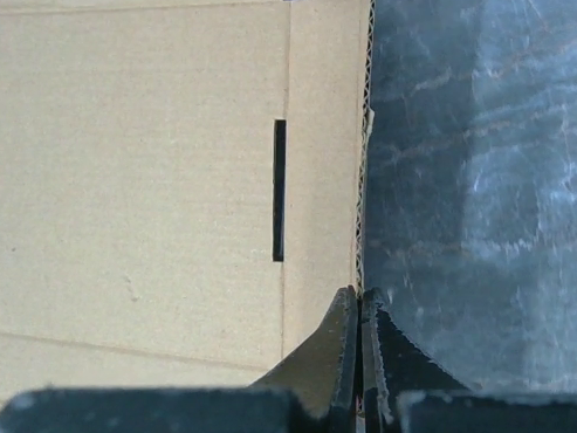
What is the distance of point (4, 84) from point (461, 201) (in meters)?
0.198

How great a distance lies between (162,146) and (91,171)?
0.034 metres

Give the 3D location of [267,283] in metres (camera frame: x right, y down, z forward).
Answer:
(-0.007, 0.025, 0.191)

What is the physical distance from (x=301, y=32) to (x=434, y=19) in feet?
0.158

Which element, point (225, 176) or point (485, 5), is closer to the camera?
point (485, 5)

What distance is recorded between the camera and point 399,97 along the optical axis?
0.179 meters

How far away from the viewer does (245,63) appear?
196mm

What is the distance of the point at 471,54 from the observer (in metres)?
0.171

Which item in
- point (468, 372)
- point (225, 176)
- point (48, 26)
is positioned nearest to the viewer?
point (468, 372)

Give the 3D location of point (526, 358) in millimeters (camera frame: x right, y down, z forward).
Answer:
(79, 47, 157)

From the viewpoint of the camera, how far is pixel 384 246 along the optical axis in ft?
0.582

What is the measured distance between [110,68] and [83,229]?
6.6 centimetres

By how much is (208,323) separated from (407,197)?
9.0 centimetres

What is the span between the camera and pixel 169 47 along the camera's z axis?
0.208 m

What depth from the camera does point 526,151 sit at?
162 millimetres

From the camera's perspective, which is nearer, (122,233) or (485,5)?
(485,5)

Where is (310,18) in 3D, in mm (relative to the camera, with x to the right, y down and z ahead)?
(9, -71, 187)

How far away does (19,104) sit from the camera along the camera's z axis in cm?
23.4

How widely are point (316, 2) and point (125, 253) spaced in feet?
0.399

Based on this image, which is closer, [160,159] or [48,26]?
[160,159]

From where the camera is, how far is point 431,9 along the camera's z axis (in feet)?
0.582

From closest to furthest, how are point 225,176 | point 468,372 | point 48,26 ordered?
1. point 468,372
2. point 225,176
3. point 48,26

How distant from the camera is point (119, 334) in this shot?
0.214 m
